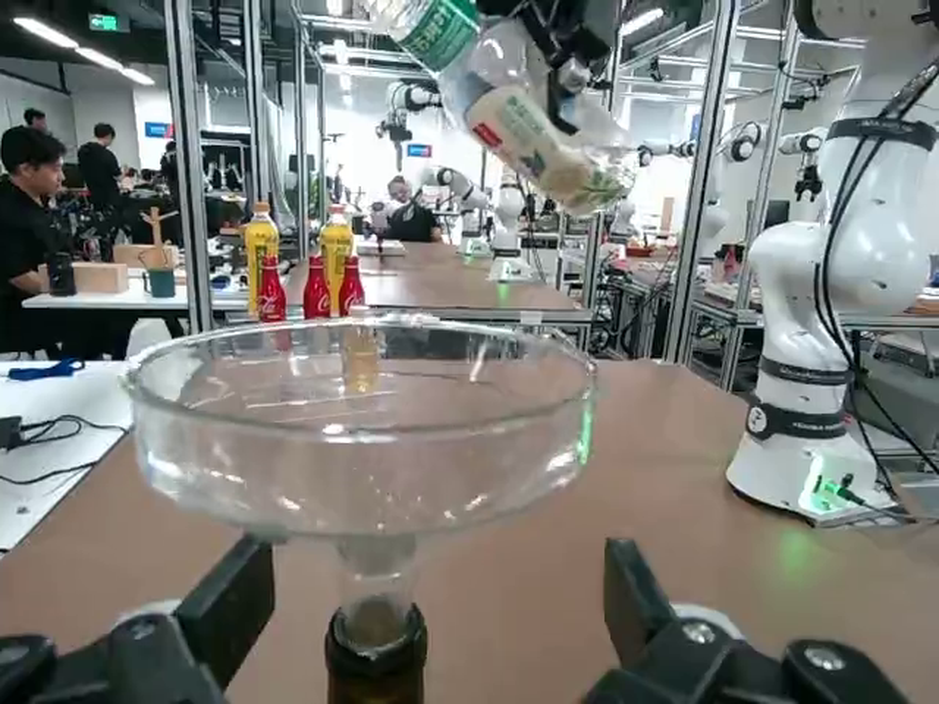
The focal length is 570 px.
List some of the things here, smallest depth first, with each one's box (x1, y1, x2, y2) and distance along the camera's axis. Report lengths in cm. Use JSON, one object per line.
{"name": "clear plastic funnel", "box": [126, 315, 596, 648], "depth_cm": 11.0}
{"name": "yellow juice bottle", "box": [320, 205, 354, 315], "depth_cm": 105.0}
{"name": "yellow juice bottle", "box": [244, 201, 279, 315], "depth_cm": 108.1}
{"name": "red bottle", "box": [304, 255, 330, 320], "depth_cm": 108.1}
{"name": "red bottle", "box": [257, 255, 286, 323], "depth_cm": 112.2}
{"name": "blue tool", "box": [7, 358, 85, 381], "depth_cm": 120.4}
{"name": "black cup", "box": [47, 252, 76, 296], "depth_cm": 187.5}
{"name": "wooden block", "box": [38, 263, 129, 293], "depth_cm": 193.4}
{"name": "dark green cup", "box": [144, 270, 176, 298], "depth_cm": 193.5}

